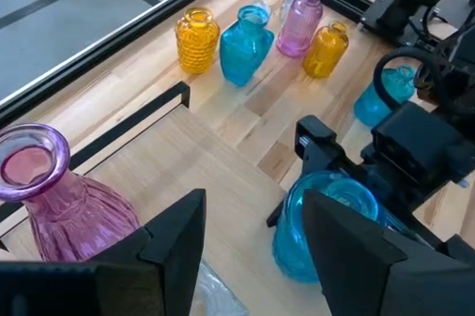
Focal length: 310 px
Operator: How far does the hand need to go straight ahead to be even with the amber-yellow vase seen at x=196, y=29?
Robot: 40.5 cm
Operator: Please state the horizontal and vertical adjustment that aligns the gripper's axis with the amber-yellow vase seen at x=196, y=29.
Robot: 6.4 cm left, 7.0 cm up
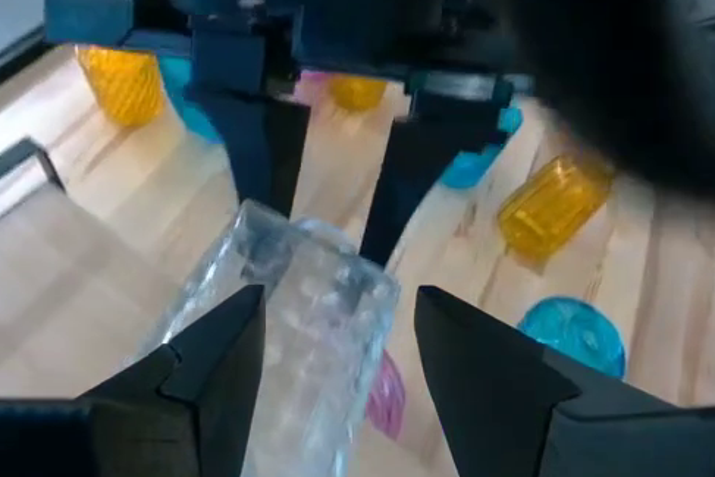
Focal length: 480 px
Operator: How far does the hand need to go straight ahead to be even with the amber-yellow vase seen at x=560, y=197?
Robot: 28.3 cm
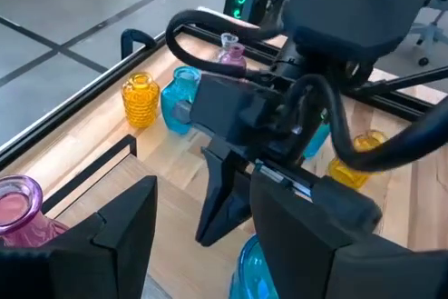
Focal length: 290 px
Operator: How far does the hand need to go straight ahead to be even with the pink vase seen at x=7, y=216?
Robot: 2.9 cm
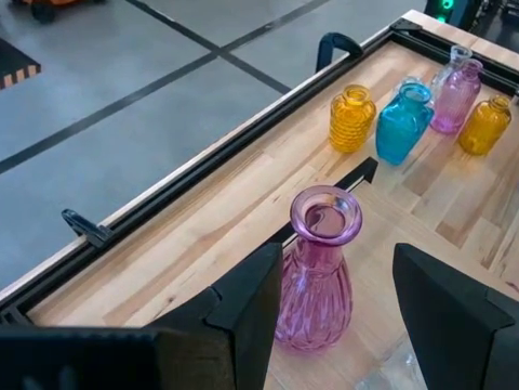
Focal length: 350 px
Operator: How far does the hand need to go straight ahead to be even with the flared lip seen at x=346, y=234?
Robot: 5.4 cm
